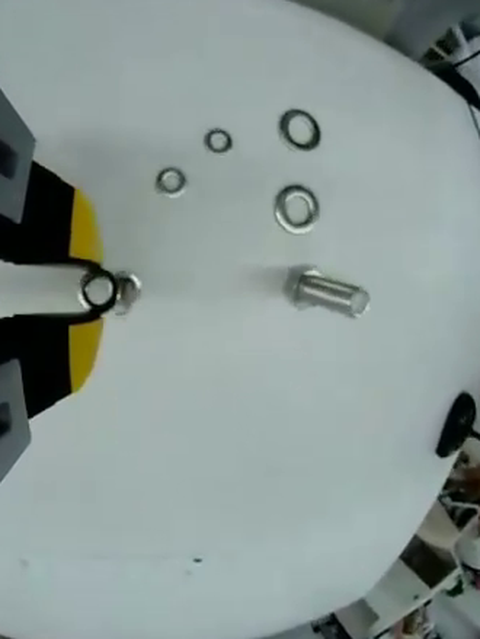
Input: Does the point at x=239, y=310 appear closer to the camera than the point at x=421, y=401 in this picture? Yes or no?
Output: Yes.
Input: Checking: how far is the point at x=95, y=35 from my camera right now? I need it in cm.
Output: Approximately 12.8 cm.
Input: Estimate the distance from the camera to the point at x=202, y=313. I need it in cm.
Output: Approximately 20.8 cm.
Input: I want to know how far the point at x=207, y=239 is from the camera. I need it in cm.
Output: Approximately 19.6 cm.
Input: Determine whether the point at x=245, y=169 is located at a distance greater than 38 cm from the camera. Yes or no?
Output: No.
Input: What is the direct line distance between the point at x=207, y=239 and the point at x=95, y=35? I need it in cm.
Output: Approximately 17.8 cm.
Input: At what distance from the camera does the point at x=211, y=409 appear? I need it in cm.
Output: Approximately 22.9 cm.
